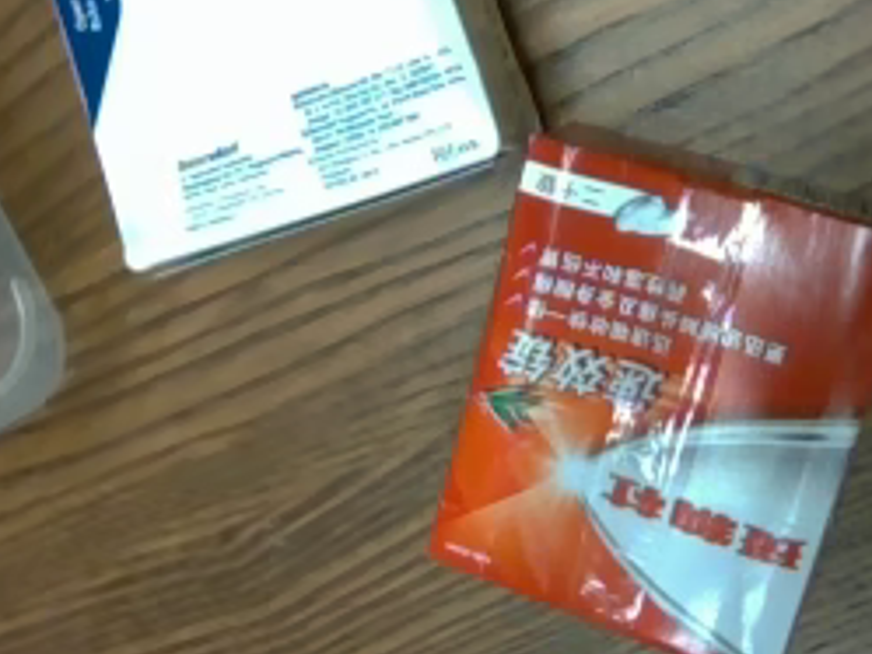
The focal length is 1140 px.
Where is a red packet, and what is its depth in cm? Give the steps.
Pixel: (698, 299)
Endpoints: (588, 617), (733, 182)
Span in pixels = √((733 - 588)² + (617 - 182)²) = 459 px
True span ≈ 8.5 cm
Distance = focal length × true span / span in pixels = 1140 × 8.5 / 459 = 21.1 cm
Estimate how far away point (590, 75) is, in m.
0.232
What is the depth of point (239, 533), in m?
0.269
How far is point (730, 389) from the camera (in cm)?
19.9
